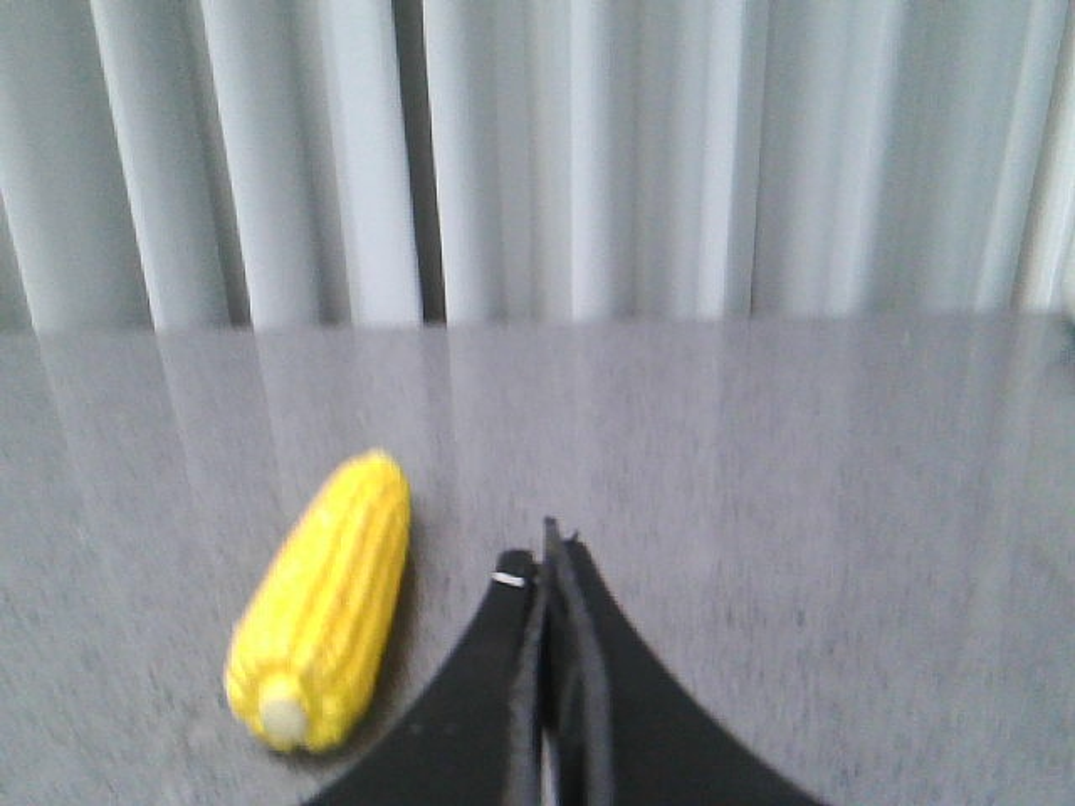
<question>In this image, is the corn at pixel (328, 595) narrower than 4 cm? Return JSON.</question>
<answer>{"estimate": false}</answer>
